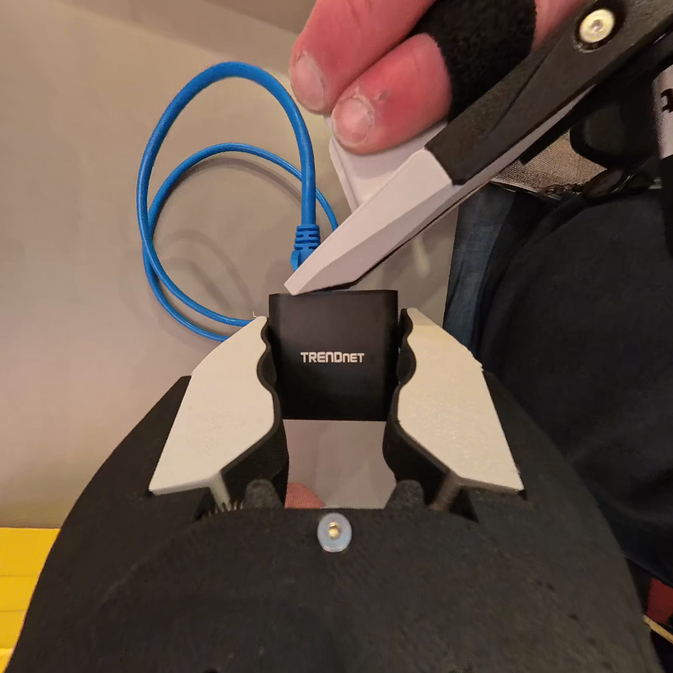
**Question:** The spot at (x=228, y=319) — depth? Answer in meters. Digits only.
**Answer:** 0.231

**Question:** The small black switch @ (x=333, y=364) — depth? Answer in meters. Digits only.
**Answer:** 0.112

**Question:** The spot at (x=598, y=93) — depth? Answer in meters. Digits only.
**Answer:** 0.082

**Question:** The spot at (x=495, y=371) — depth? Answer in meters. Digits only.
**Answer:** 0.298

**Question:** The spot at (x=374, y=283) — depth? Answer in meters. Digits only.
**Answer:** 0.281

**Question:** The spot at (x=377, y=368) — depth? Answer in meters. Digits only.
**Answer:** 0.111

